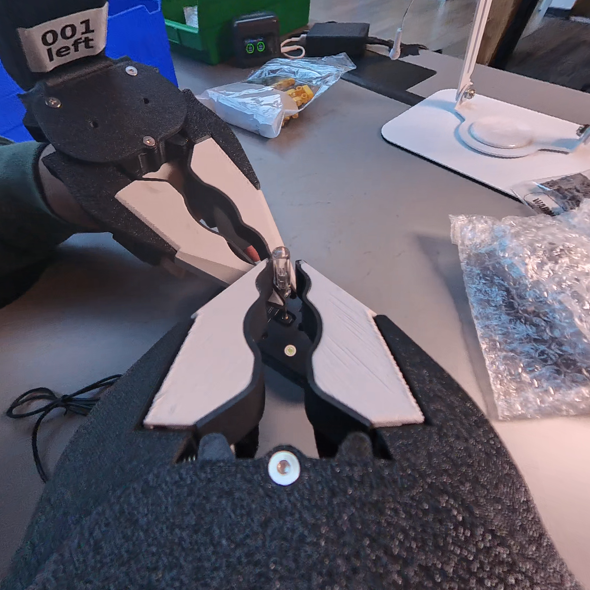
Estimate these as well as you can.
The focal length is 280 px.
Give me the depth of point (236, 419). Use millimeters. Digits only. 69
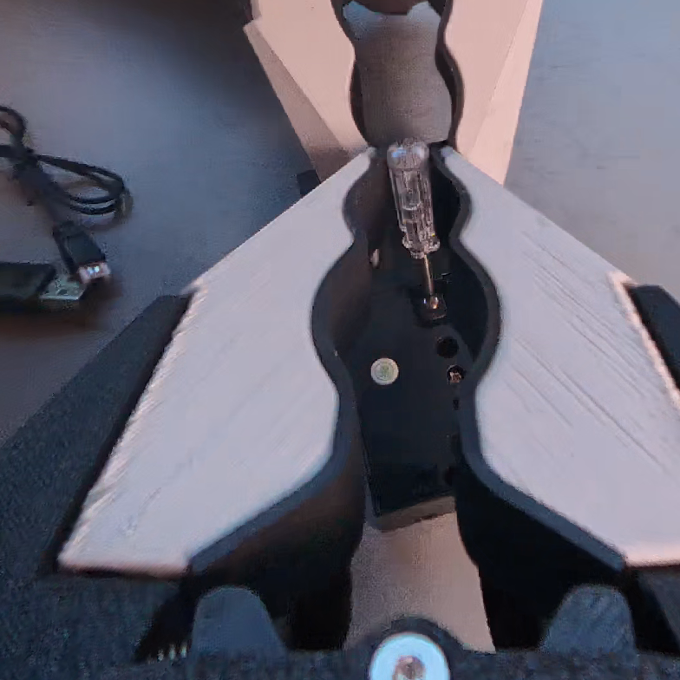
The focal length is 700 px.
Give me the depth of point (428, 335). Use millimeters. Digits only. 187
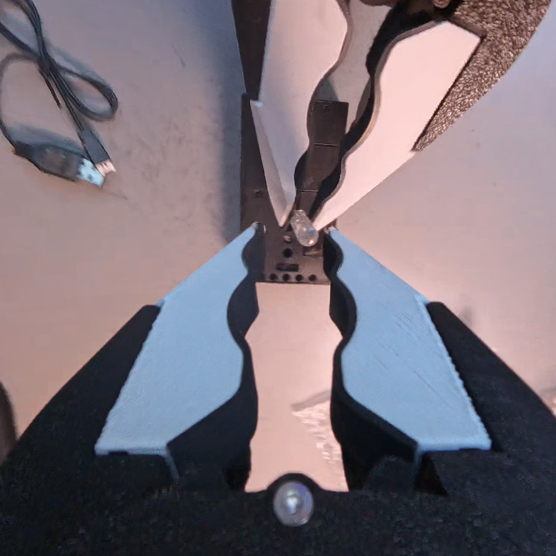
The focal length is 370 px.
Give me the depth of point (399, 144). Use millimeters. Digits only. 134
